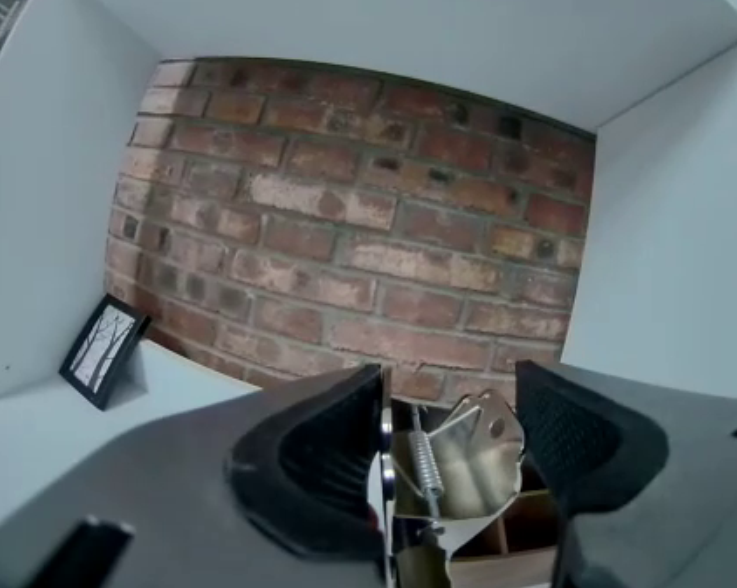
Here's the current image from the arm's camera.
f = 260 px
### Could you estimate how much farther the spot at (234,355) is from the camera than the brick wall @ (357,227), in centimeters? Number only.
6.6

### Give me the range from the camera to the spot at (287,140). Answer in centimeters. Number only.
35.4

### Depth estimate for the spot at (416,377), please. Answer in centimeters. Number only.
38.8

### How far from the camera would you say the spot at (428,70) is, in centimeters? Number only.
23.0

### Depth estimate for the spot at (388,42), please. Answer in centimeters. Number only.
20.2

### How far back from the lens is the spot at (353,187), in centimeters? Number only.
35.2

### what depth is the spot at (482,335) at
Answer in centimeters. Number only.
36.3

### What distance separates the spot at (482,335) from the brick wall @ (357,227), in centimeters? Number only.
23.8

